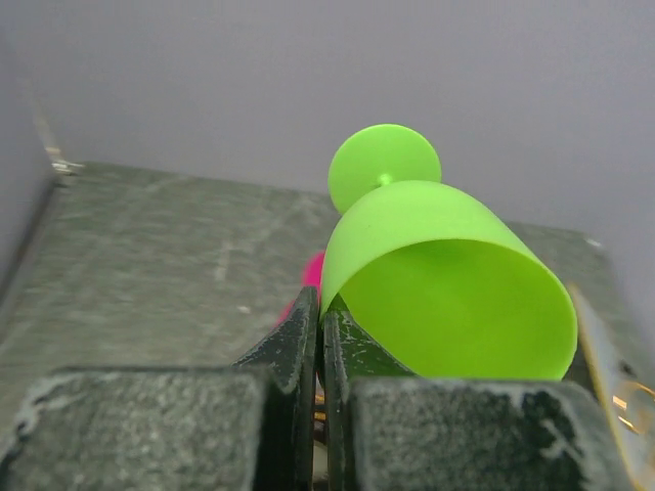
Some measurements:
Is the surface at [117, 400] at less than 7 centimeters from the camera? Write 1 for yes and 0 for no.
1
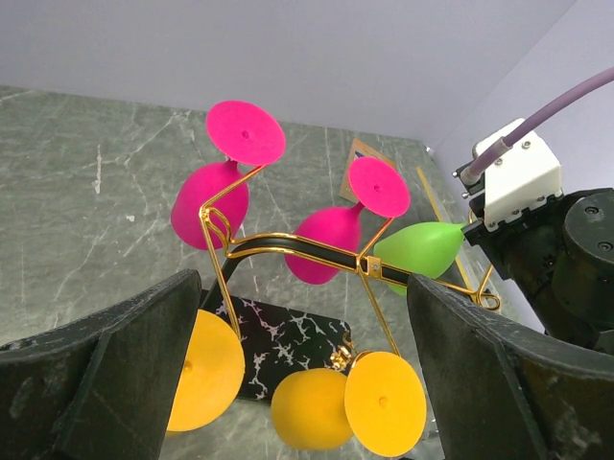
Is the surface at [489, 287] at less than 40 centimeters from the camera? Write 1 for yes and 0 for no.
0
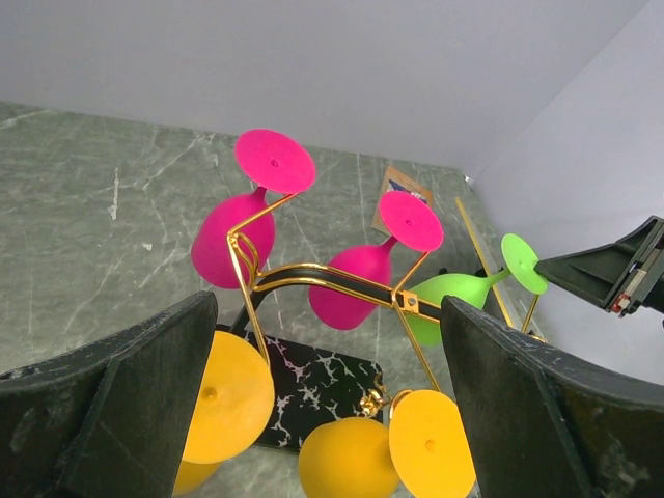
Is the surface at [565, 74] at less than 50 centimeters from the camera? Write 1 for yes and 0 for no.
0
